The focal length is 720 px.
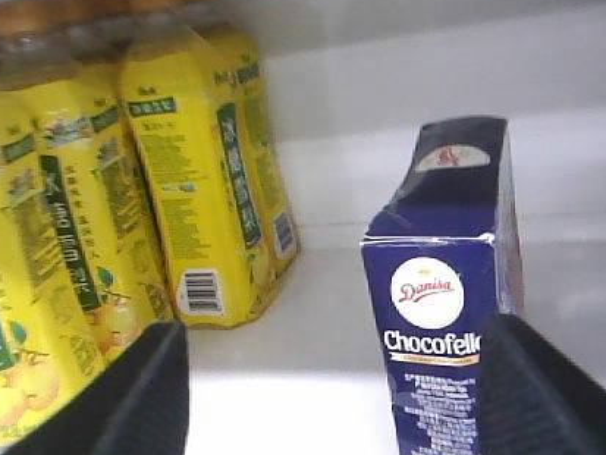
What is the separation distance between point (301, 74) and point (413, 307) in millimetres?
310

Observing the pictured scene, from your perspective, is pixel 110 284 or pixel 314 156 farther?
pixel 314 156

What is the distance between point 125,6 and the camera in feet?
1.469

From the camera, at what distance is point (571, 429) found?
82mm

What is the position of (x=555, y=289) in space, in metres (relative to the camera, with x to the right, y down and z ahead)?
(0.151, 0.037, 0.432)

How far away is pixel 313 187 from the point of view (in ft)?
1.780

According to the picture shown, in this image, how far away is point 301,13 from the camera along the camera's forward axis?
49.1 centimetres

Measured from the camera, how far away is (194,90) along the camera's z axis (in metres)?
0.414

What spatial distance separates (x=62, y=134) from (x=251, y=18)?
0.180 meters

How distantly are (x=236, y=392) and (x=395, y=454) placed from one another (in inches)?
4.12

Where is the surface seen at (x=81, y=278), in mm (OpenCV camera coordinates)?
(-123, 28, 410)

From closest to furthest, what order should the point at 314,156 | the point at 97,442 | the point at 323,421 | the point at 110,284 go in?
the point at 97,442, the point at 323,421, the point at 110,284, the point at 314,156

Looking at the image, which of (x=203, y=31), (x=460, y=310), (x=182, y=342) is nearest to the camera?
(x=182, y=342)

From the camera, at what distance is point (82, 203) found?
397 millimetres

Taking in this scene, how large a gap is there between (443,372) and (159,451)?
14.8 centimetres

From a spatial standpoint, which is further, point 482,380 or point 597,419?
point 482,380

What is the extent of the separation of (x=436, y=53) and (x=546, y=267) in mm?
157

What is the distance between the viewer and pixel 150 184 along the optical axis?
0.446 m

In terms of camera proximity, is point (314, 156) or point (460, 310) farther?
point (314, 156)

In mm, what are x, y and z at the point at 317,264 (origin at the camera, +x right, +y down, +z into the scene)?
(11, 28, 534)

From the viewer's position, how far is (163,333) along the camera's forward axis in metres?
0.110

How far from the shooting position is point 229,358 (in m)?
0.429

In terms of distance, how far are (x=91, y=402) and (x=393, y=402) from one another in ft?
0.571
